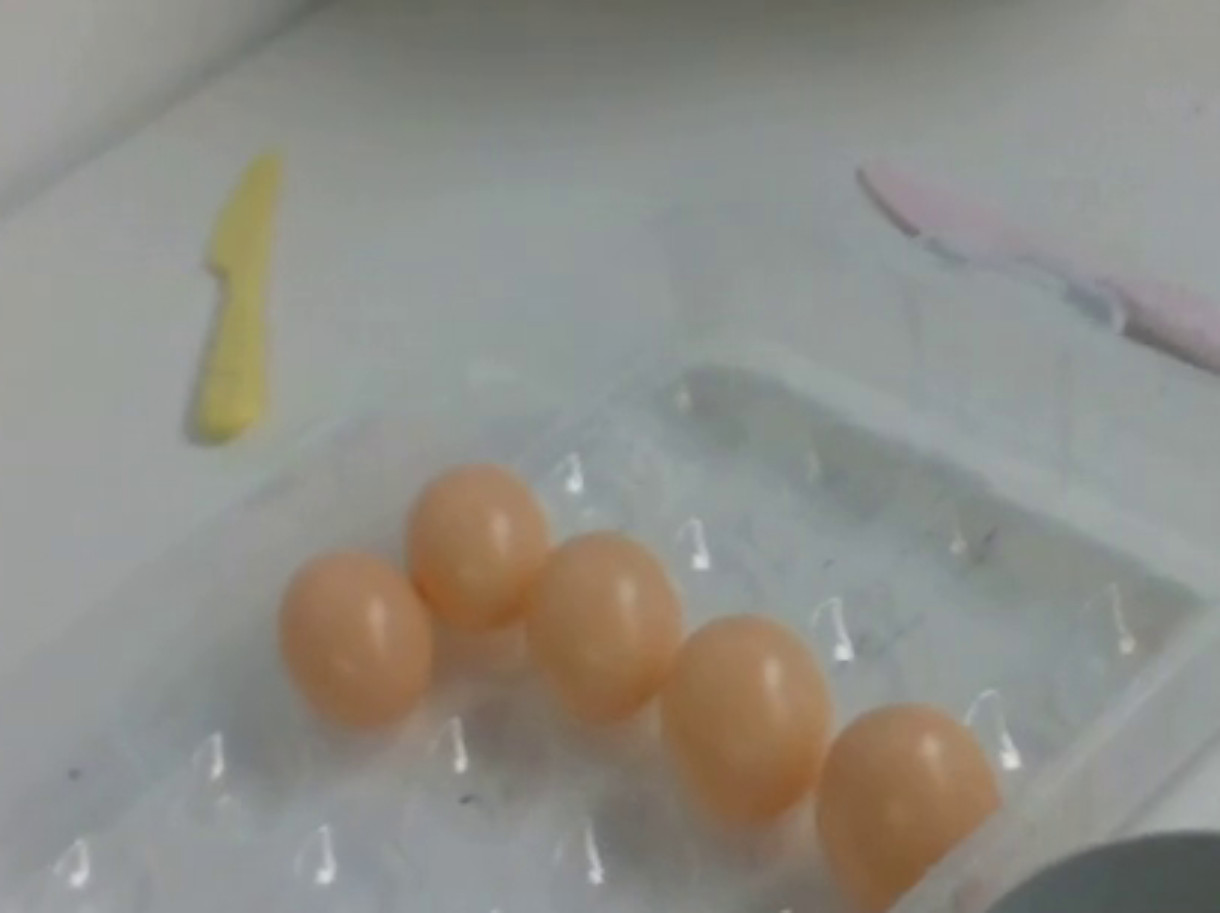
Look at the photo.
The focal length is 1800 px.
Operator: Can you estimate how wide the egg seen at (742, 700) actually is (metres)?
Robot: 0.041
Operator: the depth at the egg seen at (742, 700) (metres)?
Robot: 0.440
